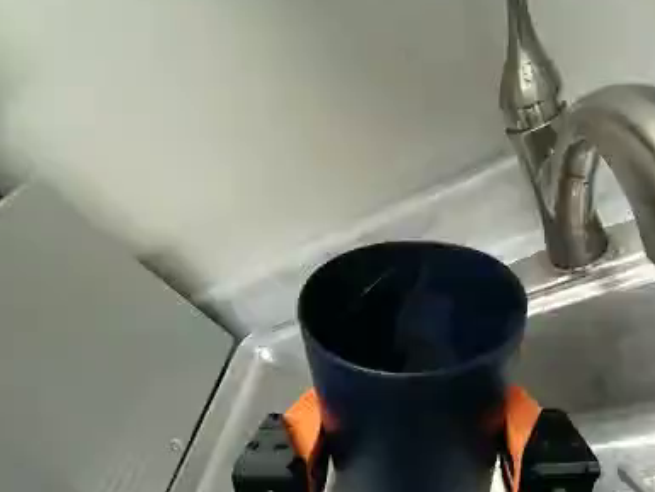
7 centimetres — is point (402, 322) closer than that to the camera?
Nope.
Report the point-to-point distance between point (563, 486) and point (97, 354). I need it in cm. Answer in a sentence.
The estimated distance from point (97, 354) to point (563, 486) is 48.8 centimetres.
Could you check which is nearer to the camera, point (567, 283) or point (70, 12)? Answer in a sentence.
For point (567, 283) versus point (70, 12), closer to the camera is point (567, 283).
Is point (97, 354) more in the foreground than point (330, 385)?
Nope.
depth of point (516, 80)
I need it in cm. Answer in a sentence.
From the lens, point (516, 80) is about 30.1 centimetres away.
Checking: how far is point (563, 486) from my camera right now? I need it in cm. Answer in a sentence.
Point (563, 486) has a depth from the camera of 10.5 centimetres.
